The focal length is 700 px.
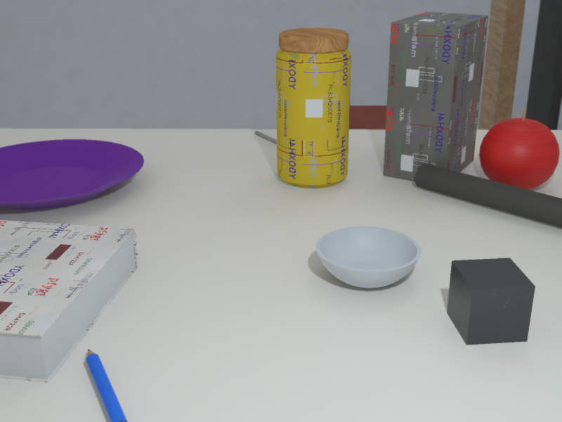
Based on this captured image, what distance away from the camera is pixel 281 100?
2.242ft

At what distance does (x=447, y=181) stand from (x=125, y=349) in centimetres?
36.0

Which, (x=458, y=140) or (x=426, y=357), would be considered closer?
(x=426, y=357)

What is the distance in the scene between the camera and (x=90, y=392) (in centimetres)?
40.2

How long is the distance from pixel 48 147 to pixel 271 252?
13.54 inches

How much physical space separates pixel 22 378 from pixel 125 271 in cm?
13.1

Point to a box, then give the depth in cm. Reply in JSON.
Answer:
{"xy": [433, 92], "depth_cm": 67.9}

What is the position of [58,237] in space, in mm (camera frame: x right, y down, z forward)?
(-165, 20, 522)

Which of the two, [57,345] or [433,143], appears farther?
[433,143]

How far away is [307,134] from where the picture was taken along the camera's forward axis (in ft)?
2.225

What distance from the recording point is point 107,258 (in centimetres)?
48.8

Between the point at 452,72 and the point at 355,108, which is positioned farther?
the point at 355,108

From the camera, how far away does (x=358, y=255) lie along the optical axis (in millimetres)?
550

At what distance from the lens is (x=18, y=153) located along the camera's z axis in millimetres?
766

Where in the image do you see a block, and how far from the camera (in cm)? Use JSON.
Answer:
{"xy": [489, 301], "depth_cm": 43.3}

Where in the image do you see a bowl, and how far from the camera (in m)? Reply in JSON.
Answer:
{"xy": [368, 255], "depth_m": 0.550}

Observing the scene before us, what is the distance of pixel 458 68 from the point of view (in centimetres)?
67.1

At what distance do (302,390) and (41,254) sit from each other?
0.708ft

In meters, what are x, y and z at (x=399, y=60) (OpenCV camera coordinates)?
(0.116, -0.147, 0.687)

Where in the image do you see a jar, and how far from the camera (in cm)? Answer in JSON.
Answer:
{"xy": [312, 107], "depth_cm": 66.7}

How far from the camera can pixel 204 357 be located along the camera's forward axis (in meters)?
0.433
